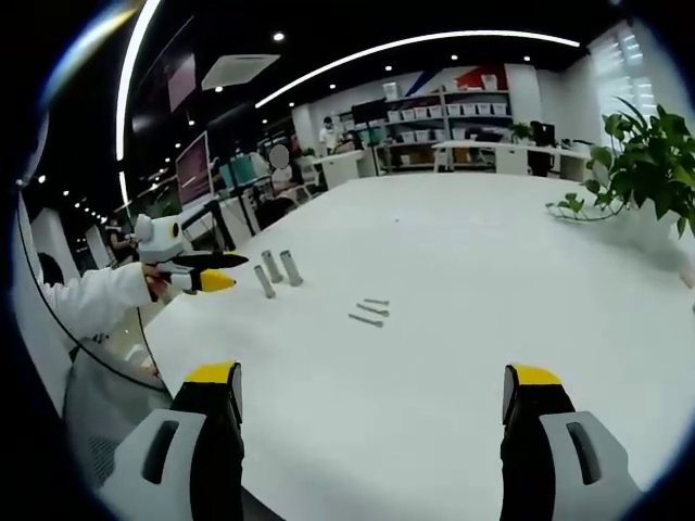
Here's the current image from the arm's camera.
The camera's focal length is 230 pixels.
Query: Tell me the distance from the viewpoint to point (476, 116).
Result: Around 3677mm.
Query: how much further is point (192, 115) than the cotter pins at (368, 308) from the cam
Result: Depth difference is 2596mm.
Query: Depth reading at point (378, 287)?
Result: It's 356mm away.
Query: how far apart point (526, 309) and the cotter pins at (368, 308)
Result: I get 218mm.
